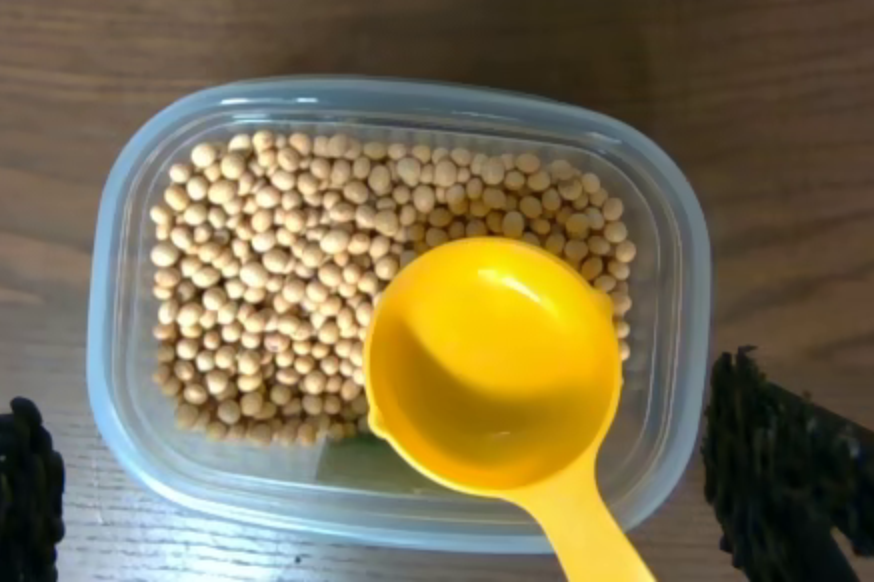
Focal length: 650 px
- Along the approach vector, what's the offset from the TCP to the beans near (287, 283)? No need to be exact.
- 10 cm
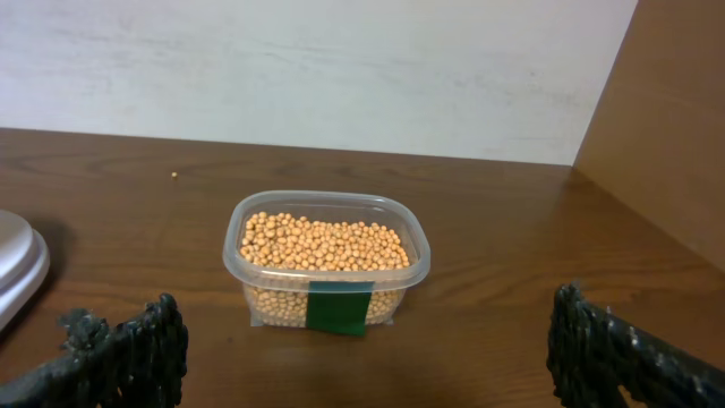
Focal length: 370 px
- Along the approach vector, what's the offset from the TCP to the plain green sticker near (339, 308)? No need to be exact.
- 15 cm
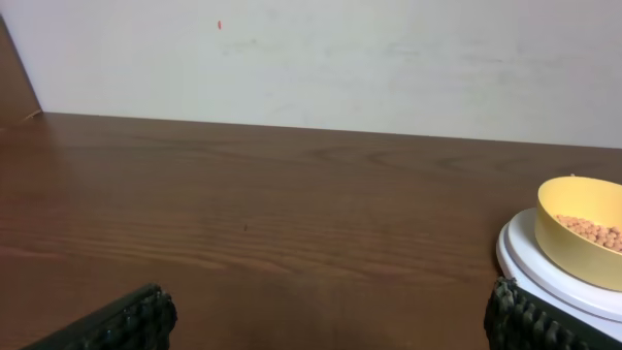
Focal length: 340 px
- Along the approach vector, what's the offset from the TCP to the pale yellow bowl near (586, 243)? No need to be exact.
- 14 cm
